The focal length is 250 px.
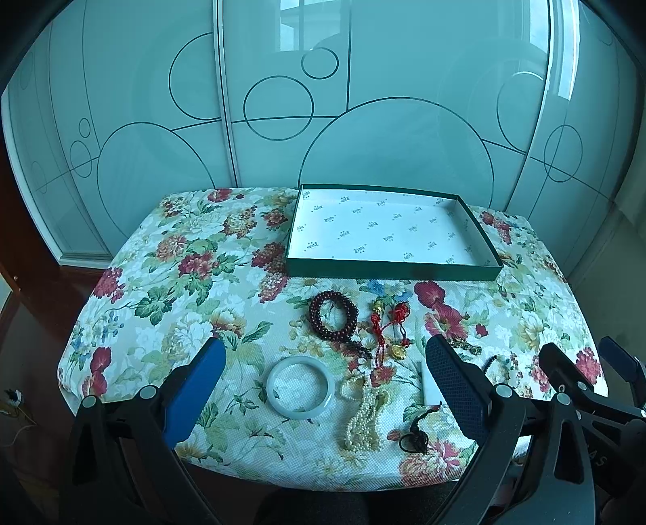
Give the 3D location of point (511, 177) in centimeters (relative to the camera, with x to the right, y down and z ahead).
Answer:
(48.1, -24.1, 47.6)

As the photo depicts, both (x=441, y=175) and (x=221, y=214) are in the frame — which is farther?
(x=441, y=175)

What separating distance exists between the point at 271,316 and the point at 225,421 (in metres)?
0.140

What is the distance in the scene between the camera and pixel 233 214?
1.470 feet

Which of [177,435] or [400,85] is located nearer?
[177,435]

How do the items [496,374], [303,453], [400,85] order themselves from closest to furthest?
1. [303,453]
2. [496,374]
3. [400,85]

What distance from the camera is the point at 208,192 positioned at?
517mm

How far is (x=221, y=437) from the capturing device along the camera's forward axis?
191 mm

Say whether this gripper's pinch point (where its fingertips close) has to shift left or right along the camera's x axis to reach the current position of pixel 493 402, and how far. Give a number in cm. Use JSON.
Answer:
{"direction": "right", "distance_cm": 5.6}

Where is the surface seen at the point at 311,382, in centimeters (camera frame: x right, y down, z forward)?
(-1.5, 11.8, 24.1)

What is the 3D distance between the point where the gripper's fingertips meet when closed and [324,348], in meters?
0.148

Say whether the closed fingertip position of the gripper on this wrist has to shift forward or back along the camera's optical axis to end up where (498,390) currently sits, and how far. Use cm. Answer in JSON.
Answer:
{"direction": "back", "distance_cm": 6.8}

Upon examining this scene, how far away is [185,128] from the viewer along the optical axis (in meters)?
0.446

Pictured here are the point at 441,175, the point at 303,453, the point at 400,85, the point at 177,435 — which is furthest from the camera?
the point at 441,175

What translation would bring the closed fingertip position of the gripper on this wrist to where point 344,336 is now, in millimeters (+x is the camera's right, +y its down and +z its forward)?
(21, 39, 141)

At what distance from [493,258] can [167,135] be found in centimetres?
74.6

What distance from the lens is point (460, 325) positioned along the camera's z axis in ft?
0.940

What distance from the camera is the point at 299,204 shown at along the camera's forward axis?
0.432 meters

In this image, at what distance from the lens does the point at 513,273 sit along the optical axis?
0.353 metres

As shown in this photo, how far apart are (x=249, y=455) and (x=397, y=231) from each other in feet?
1.283

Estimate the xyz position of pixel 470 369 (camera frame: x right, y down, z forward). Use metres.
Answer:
(0.055, 0.038, 0.077)

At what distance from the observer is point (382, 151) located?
48.5cm

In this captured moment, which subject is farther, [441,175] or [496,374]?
[441,175]

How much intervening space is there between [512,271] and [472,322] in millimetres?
169

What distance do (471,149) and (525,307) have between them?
367mm

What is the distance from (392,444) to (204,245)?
0.394 meters

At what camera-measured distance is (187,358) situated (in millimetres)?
249
